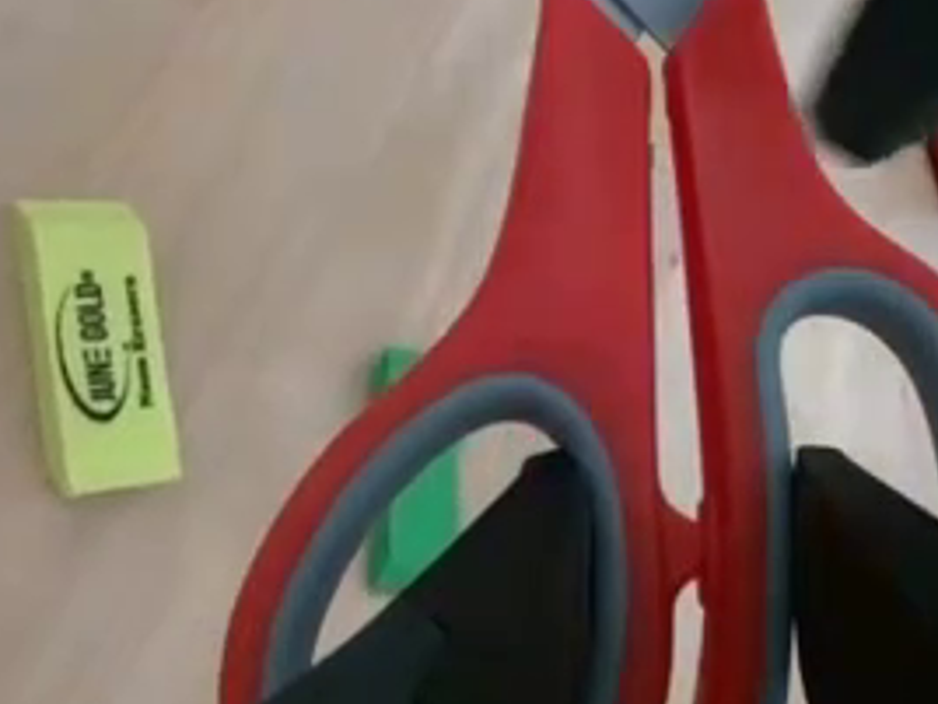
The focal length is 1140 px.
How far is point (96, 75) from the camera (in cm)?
20.1
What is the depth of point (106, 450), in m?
0.181
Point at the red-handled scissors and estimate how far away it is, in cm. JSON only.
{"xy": [544, 362], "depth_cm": 10.2}
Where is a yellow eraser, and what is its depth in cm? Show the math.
Location: (85, 243)
Opposite edges: (77, 205), (117, 490)
Size in the image = √((117 - 77)² + (490 - 205)²) = 288 px
Actual size ≈ 4.7 cm
Depth = focal length · actual size / size in the image = 1140 · 4.7 / 288 = 18.6 cm
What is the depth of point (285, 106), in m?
0.231
